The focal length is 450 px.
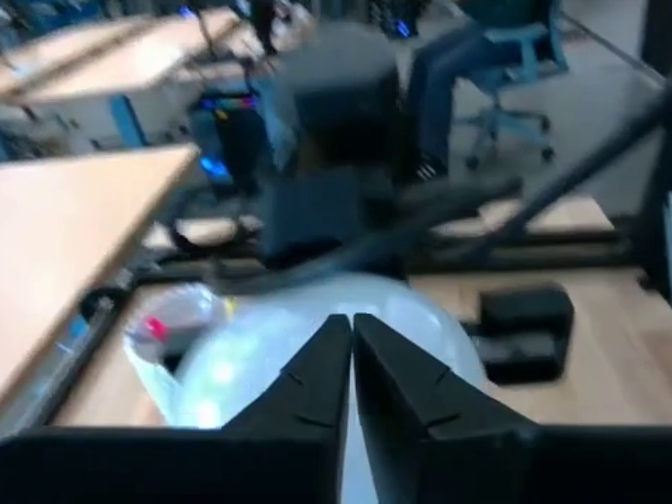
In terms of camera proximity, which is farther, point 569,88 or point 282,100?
point 569,88

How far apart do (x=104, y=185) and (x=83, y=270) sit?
1.187ft

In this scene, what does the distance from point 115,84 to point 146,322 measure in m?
1.830

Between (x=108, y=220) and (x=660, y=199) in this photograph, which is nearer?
(x=660, y=199)

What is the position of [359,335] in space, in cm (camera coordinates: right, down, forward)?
(0.5, 1.7, 9.3)

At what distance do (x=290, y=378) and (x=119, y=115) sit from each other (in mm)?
2453

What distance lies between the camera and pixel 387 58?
20.7 centimetres

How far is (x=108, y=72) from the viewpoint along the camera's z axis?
212.4 cm

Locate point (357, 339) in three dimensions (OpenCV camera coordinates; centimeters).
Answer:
(0.4, 1.8, 9.3)

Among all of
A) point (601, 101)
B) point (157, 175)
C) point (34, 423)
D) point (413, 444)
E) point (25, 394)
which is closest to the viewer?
point (413, 444)

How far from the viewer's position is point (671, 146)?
0.503 metres

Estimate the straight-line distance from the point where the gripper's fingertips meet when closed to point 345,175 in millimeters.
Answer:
88

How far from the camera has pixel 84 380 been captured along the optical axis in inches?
22.01

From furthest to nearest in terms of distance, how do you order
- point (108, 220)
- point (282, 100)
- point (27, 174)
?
point (27, 174) > point (108, 220) > point (282, 100)

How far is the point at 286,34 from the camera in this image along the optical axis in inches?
80.62

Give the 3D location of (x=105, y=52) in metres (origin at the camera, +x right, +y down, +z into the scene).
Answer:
(-1.328, -1.151, 2.540)

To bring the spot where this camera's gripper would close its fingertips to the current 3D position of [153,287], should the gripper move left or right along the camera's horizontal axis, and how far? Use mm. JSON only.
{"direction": "left", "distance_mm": 290}

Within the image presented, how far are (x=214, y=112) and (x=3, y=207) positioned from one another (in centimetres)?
133.3

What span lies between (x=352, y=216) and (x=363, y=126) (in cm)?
5.9

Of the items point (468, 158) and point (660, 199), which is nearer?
point (660, 199)

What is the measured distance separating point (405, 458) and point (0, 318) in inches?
33.48

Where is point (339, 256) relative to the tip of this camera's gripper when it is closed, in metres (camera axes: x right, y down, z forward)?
(-0.003, -0.018, 0.063)

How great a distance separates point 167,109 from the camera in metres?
2.278

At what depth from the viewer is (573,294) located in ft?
1.867

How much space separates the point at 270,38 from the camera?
1.985 metres

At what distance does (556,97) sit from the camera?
3.053m

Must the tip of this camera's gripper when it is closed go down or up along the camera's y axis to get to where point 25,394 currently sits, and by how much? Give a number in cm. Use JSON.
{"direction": "down", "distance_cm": 17.8}
